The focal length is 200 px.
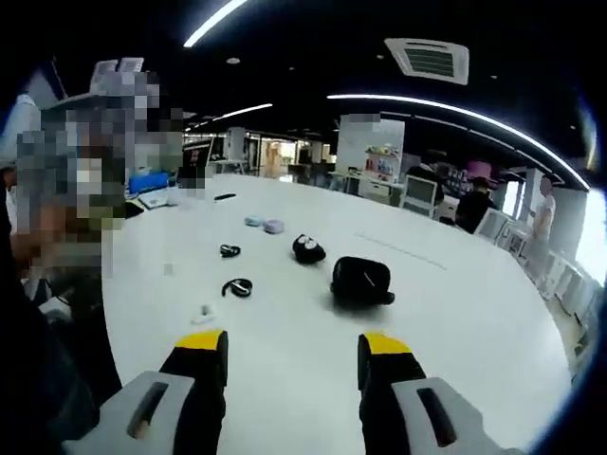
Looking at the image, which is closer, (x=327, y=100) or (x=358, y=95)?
(x=358, y=95)

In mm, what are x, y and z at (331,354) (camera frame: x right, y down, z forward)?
(38, 122, 187)

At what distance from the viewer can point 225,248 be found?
1.204 ft

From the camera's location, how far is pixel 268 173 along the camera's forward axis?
554.1 centimetres

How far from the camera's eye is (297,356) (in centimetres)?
18.2

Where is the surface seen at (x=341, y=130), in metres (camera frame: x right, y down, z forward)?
(1.272, -3.050, 4.869)

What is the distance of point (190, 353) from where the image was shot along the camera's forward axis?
2.86 inches

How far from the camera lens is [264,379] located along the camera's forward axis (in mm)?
153

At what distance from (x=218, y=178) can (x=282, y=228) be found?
1130mm

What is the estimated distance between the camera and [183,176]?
86.6cm

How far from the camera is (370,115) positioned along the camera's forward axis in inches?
167.11

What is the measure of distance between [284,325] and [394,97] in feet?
14.19

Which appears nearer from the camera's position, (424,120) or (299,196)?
(299,196)

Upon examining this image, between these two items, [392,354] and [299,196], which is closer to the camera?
[392,354]

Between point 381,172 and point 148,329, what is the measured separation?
4.02m

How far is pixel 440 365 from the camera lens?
6.14 inches

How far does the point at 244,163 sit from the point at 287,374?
6.01m
